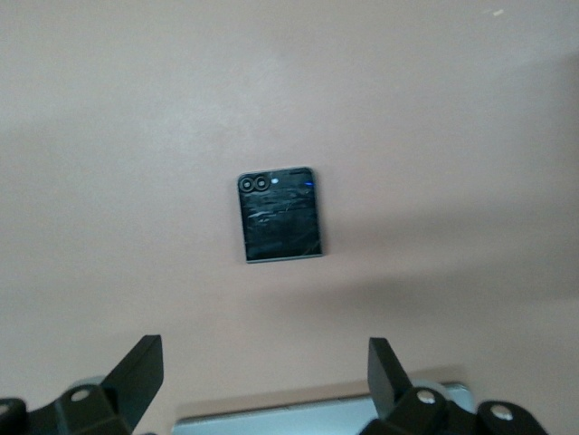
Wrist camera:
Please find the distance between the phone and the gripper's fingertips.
I estimate 172 millimeters.
